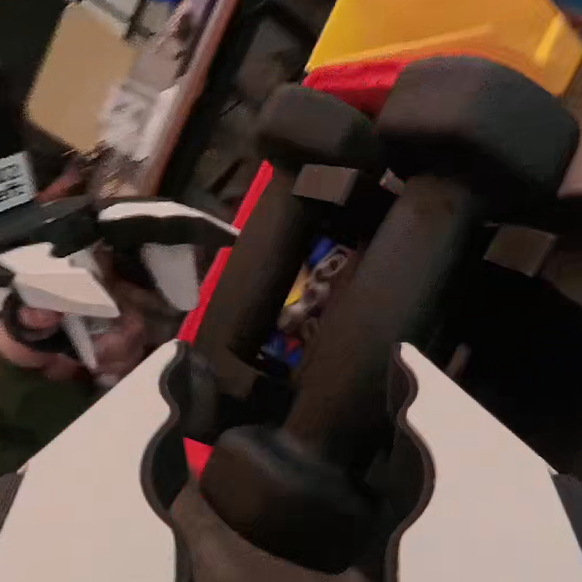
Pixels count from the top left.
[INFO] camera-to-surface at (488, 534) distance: 77 millimetres
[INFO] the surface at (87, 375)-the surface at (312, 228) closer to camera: the surface at (312, 228)
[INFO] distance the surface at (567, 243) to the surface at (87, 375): 349 millimetres
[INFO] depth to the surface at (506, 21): 621 millimetres
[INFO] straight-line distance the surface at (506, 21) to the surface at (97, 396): 512 millimetres
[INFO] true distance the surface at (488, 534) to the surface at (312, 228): 172 millimetres
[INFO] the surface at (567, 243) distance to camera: 443 millimetres
